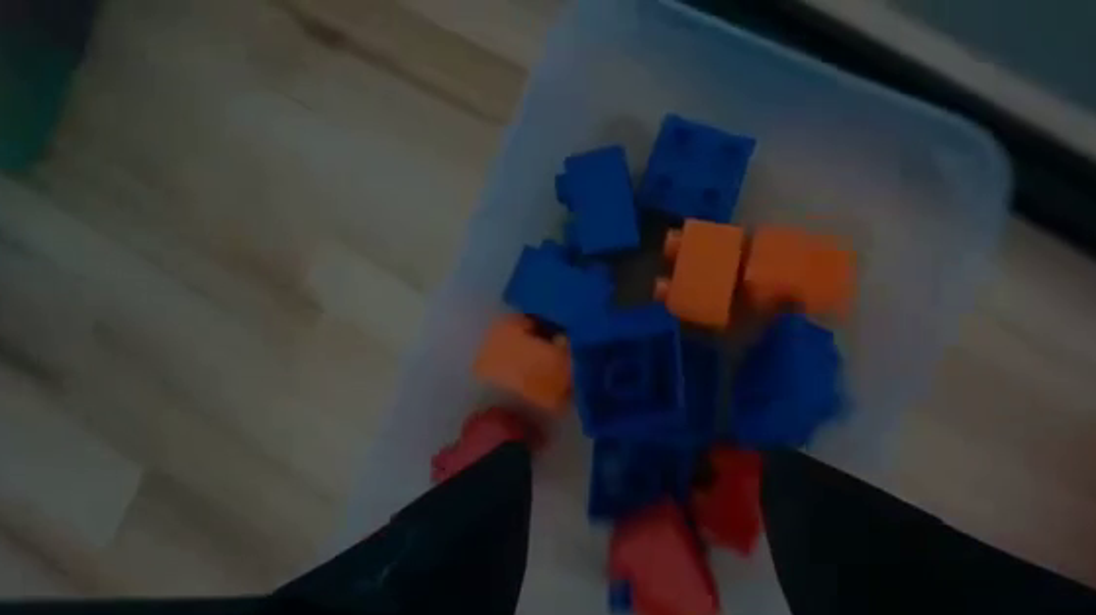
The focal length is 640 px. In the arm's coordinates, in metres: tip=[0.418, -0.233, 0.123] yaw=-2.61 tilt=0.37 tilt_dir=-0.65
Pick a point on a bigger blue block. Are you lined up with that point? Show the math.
Bigger blue block: at (622, 343)
Going straight down, the gripper lands at: (669, 416)
Gap right in the image ≈ -0.013 m
Gap up in the image ≈ 0.021 m
Image right, in the arm's axes = (cos(yaw), sin(yaw)) = (cos(-2.61), sin(-2.61)) = (-0.862, -0.507)
Image up, in the arm's axes = (-sin(yaw), cos(yaw)) = (0.507, -0.862)
Move = gap right × image right + gap up × image up = -0.013 × (-0.862, -0.507) + 0.021 × (0.507, -0.862) = (0.022, -0.012) m
Goal = tip + move = (0.418, -0.233) + (0.022, -0.012) = (0.440, -0.245) m
Distance to move = √(0.022² + (-0.012)²) = 0.025 m
Lined up (within 0.02 m)? 0.025 ≥ 0.02, so no
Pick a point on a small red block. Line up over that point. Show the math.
Small red block: at (728, 500)
Going straight down, the gripper lands at: (669, 416)
Gap right in the image ≈ 0.018 m
Gap up in the image ≈ -0.028 m
Image right, in the arm's axes = (cos(yaw), sin(yaw)) = (cos(-2.61), sin(-2.61)) = (-0.862, -0.507)
Image up, in the arm's axes = (-sin(yaw), cos(yaw)) = (0.507, -0.862)
Move = gap right × image right + gap up × image up = 0.018 × (-0.862, -0.507) + (-0.028) × (0.507, -0.862) = (-0.030, 0.015) m
Goal = tip + move = (0.418, -0.233) + (-0.030, 0.015) = (0.388, -0.218) m
Distance to move = √((-0.030)² + 0.015²) = 0.034 m
Already lined up (within 0.02 m)? 0.034 ≥ 0.02, so no
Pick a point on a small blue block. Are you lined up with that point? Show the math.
Small blue block: at (700, 155)
Going straight down, the gripper lands at: (669, 416)
Gap right in the image ≈ 0.009 m
Gap up in the image ≈ 0.082 m
Image right, in the arm's axes = (cos(yaw), sin(yaw)) = (cos(-2.61), sin(-2.61)) = (-0.862, -0.507)
Image up, in the arm's axes = (-sin(yaw), cos(yaw)) = (0.507, -0.862)
Move = gap right × image right + gap up × image up = 0.009 × (-0.862, -0.507) + 0.082 × (0.507, -0.862) = (0.034, -0.075) m
Goal = tip + move = (0.418, -0.233) + (0.034, -0.075) = (0.452, -0.308) m
Distance to move = √(0.034² + (-0.075)²) = 0.082 m
Lined up (within 0.02 m)? 0.082 ≥ 0.02, so no
